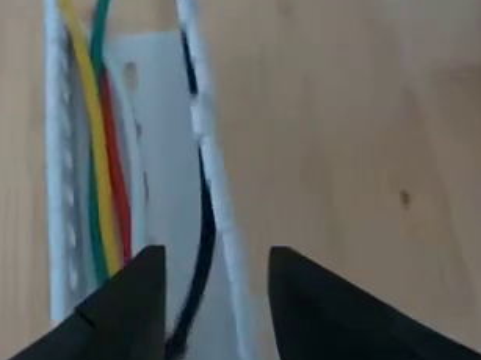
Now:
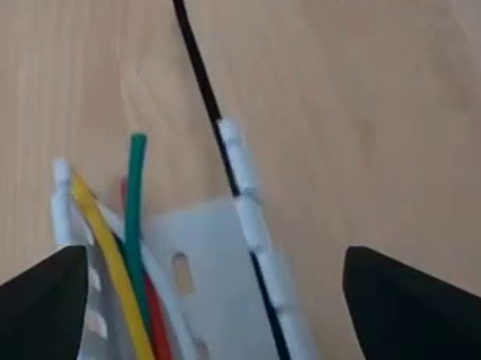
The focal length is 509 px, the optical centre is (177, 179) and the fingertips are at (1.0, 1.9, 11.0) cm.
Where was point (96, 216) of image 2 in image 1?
[72, 17]
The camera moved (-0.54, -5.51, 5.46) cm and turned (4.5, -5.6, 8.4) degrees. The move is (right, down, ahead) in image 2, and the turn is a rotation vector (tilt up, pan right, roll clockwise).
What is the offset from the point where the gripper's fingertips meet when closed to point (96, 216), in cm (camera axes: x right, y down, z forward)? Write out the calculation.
Match in image 1: (72, 17)
Lens distortion: small
Corrected for the turn = (72, 17) rotated by (-4.5, 5.6, -8.4) degrees = (106, 75)
Disparity in y = 75 - 216 = -141 px
Pixels from centre = 75 - 179 = -104 px
Depth = (focal length × move down - pixels from centre × move ahead) / disparity = (509 × (-5.51) - (-104) × 5.46) / (-141) = (-2804.59 - (-567.84)) / (-141) = -2236.75 / (-141) = 15.9 cm
Right of the camera = (x - centre x) × depth / focal length = (96 - 177) × 15.9 / 509 = -2.5 cm
Down from the camera = (y - centre y) × depth / focal length = (216 - 179) × 15.9 / 509 = 1.2 cm
Offset = (right, down, depth) - fingertips = (-2.5, 1.2, 15.9) - (1.0, 1.9, 11.0) = (-3.5, -0.7, 4.9) cm
Between the fingers? no
